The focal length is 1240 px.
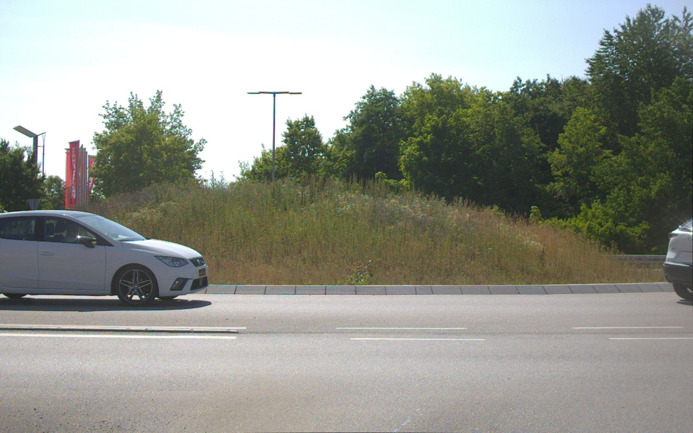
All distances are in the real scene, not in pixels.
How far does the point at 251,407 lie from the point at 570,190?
61.4 metres

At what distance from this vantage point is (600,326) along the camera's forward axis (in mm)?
15787

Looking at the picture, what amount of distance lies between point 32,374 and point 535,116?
228 ft

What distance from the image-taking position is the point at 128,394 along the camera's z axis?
31.2 feet

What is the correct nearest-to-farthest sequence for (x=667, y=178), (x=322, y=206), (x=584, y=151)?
(x=322, y=206) < (x=667, y=178) < (x=584, y=151)

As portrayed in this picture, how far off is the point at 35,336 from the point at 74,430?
595 centimetres

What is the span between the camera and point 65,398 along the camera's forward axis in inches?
364

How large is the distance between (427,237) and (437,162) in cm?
4441

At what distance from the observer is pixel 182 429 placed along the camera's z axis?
8.02m

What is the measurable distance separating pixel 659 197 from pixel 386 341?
44.3 m

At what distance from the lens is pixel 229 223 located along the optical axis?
30.7 meters

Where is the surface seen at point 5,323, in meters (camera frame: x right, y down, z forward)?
(-4.17, 1.37, 15.24)

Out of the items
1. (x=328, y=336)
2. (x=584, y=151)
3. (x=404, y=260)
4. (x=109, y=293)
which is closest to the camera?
(x=328, y=336)

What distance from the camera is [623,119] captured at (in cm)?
7500

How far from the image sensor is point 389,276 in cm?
2538

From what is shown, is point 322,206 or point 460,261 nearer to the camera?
point 460,261

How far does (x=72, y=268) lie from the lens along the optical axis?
1837 cm

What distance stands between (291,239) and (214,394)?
19.4 meters

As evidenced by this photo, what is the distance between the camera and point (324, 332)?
572 inches

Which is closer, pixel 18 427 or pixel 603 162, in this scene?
pixel 18 427

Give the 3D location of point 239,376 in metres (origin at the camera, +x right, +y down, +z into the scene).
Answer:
(-0.89, 1.39, 10.50)

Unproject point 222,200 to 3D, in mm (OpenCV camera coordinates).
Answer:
(-3202, -317, 32519)

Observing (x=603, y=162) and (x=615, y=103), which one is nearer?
(x=603, y=162)
